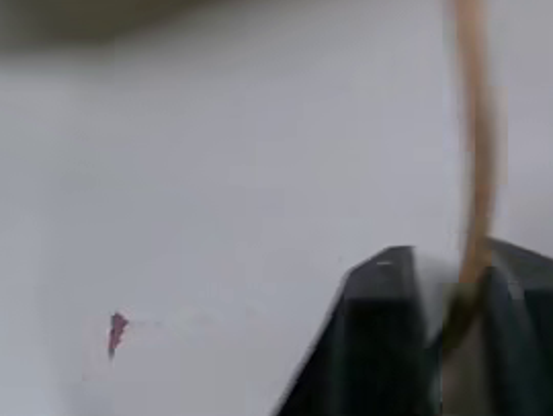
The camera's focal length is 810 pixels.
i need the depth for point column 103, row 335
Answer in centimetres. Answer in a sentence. From the lens, point column 103, row 335 is about 11.7 cm away.
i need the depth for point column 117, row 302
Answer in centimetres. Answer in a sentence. From the lens, point column 117, row 302 is about 11.9 cm away.
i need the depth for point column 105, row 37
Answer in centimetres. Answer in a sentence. From the lens, point column 105, row 37 is about 13.7 cm away.
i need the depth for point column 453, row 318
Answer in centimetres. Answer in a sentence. From the lens, point column 453, row 318 is about 8.4 cm away.
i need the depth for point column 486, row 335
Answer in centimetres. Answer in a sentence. From the lens, point column 486, row 335 is about 8.0 cm away.
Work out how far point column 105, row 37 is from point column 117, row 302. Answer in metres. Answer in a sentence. The distance separating point column 105, row 37 and point column 117, row 302 is roughly 0.046 m.
